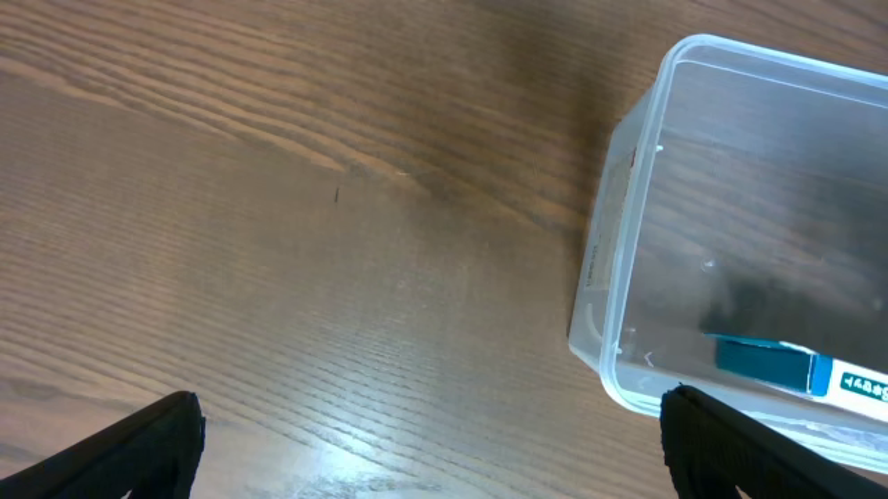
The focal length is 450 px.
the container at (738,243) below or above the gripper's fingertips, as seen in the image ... above
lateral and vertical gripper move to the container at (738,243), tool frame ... right: 202 millimeters / down: 60 millimeters
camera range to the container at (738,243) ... 310 millimeters
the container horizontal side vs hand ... right
